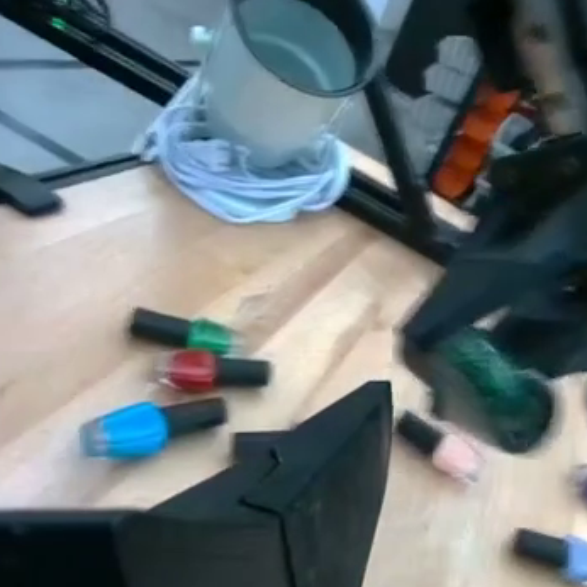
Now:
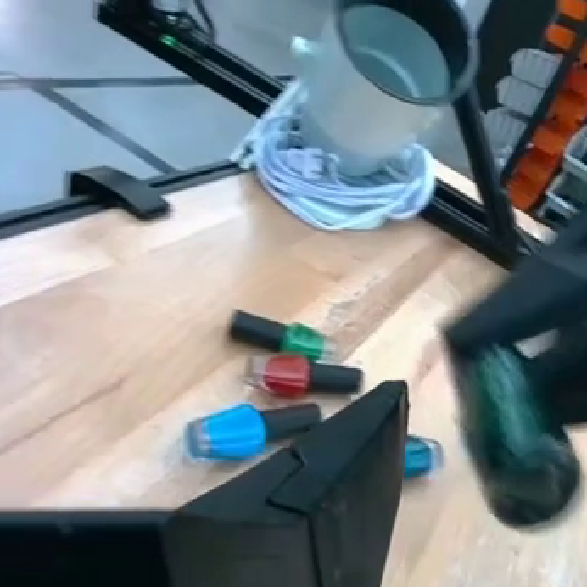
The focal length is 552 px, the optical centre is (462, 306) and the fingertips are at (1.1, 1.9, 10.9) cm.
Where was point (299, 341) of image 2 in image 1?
[205, 337]
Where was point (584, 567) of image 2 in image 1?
[492, 538]
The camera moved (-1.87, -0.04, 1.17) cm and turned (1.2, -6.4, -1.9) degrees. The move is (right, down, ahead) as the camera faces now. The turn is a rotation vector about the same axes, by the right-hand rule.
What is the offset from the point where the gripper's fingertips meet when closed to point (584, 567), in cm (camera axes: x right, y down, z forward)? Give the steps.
Match in image 1: (492, 538)
Lens distortion: small
With the camera's turn undone = (492, 538) rotated by (-1.2, 6.4, 1.9) degrees = (547, 556)
Disparity in x = 547 − 584 = -37 px
Pixels from centre = 547 − 462 = 85 px
Depth = (focal length × move right − pixels from centre × move ahead) ÷ disparity = (552 × (-1.87) − 85 × 1.17) ÷ (-37) = (-1032.24 − 99.45) ÷ (-37) = -1131.69 ÷ (-37) = 30.6 cm
Right of the camera = (x − centre x) × depth ÷ focal length = (584 − 462) × 30.6 ÷ 552 = 6.8 cm
Down from the camera = (y − centre y) × depth ÷ focal length = (567 − 306) × 30.6 ÷ 552 = 14.5 cm
From the fingertips = (right, down, depth) − fingertips = (6.8, 14.5, 30.6) − (1.1, 1.9, 10.9) = (5.7, 12.6, 19.7) cm
Between the fingers? no
